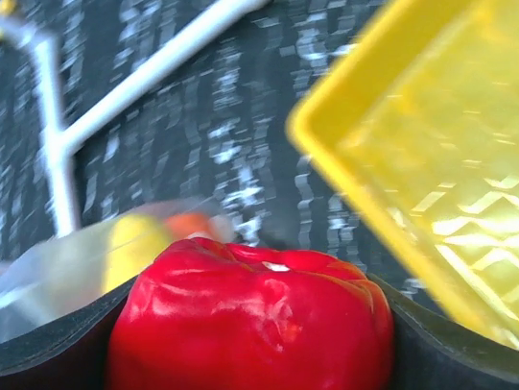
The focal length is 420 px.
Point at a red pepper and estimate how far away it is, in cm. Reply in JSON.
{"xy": [248, 349], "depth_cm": 8.8}
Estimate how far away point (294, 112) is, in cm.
38.6
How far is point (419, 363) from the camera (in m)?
0.086
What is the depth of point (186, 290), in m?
0.091
